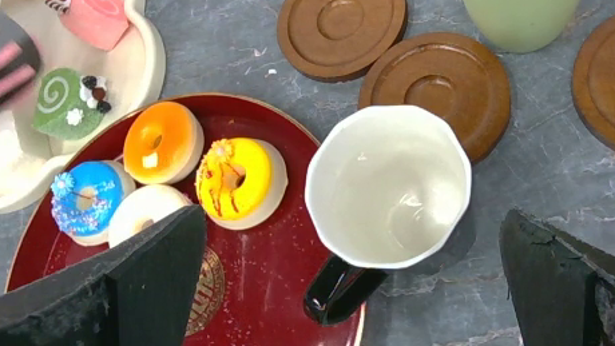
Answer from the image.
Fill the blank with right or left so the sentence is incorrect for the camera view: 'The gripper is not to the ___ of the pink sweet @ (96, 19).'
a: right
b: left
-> a
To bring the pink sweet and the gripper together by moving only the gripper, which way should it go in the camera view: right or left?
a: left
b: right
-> a
